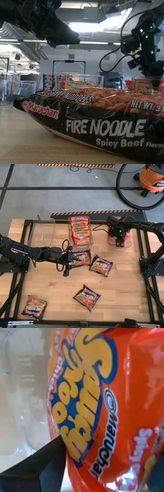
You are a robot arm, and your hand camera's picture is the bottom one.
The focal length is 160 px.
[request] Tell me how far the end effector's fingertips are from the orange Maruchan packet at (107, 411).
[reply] Around 4.5 cm.
